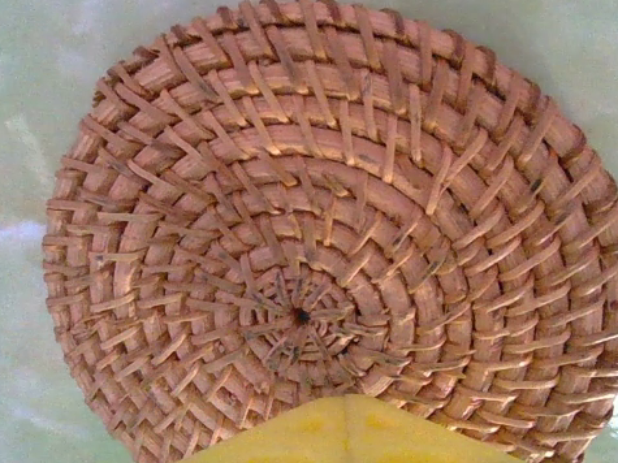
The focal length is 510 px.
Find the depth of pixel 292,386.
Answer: 9.1 centimeters
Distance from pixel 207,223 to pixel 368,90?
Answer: 3.4 centimeters
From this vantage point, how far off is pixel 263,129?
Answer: 7.8 centimeters
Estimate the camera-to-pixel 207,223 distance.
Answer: 8.6 centimeters
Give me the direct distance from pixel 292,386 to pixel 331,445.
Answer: 2.1 centimeters
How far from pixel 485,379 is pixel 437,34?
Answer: 5.5 centimeters
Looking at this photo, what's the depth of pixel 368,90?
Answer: 7.3 centimeters
